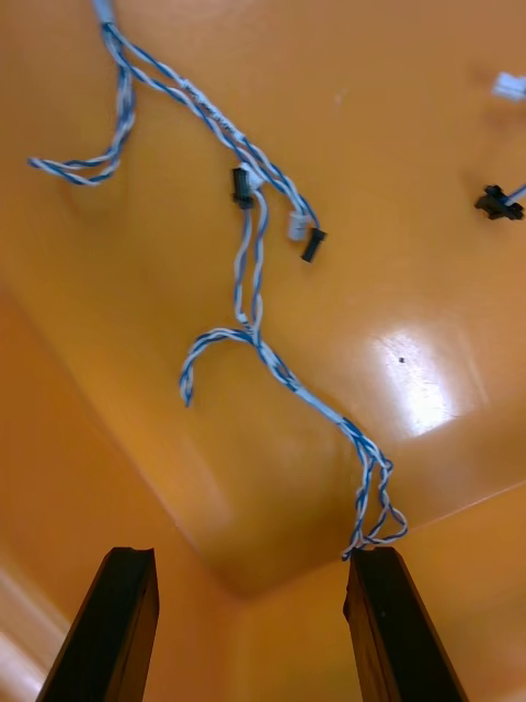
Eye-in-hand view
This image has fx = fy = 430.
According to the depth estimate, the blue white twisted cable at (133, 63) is 0.125 metres from the camera.
